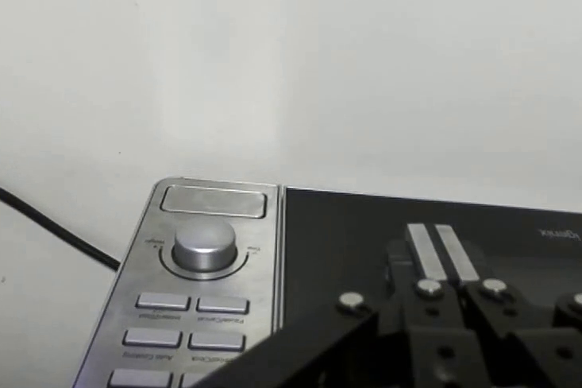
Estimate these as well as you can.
Prompt: Is the round knob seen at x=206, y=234 too wide for fingers limited to a 7 cm opening? Write 1 for yes and 0 for no.
Response: 0

Prompt: what move in the camera's directions, left/right, up/down and forward/back, gets the round knob seen at x=206, y=234 to where the rectangular button seen at x=135, y=380 is? (in centimeters)
Response: left: 1.4 cm; down: 5.2 cm; back: 6.5 cm

